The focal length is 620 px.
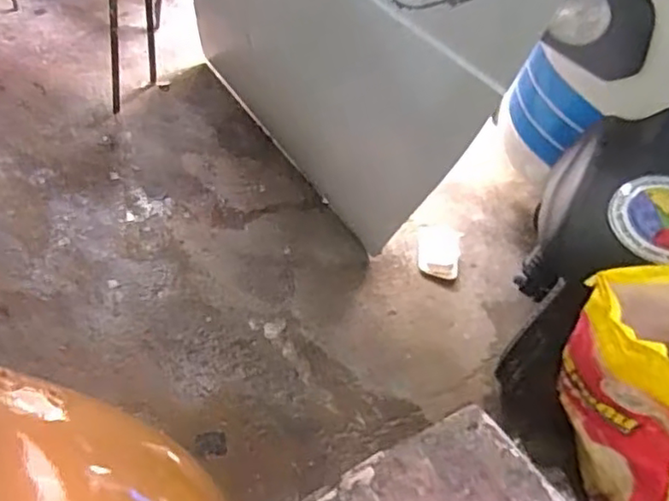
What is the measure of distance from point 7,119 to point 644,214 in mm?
1797

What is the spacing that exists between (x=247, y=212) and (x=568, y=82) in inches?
37.51

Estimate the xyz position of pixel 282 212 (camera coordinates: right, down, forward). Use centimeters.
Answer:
(-18.3, -12.8, 199.0)

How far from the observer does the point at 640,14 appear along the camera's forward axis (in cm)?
141.3

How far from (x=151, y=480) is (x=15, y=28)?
233.4 cm

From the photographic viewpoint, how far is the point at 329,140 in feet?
6.45

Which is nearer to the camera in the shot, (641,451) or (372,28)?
(641,451)

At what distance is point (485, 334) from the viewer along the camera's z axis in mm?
1873

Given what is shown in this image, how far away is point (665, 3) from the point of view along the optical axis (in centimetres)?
137.1

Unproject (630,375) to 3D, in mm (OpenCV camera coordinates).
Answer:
(476, 198, 1196)

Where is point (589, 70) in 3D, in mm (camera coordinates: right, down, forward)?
(556, -420, 1503)

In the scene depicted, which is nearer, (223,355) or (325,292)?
(223,355)

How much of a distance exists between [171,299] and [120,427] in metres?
1.30

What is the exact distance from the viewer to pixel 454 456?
824 millimetres

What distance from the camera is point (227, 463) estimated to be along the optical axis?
4.802 feet

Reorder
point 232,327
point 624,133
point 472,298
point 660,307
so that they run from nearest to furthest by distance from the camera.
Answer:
point 660,307 < point 624,133 < point 232,327 < point 472,298

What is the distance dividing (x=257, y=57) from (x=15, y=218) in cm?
108.2

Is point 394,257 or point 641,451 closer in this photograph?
point 641,451

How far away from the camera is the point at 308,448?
151.6 centimetres

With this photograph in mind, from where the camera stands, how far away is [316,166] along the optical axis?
2071 mm

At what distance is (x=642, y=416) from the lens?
1286mm

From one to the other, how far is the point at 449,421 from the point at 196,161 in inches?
54.62

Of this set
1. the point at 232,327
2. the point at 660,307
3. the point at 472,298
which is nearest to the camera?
the point at 660,307
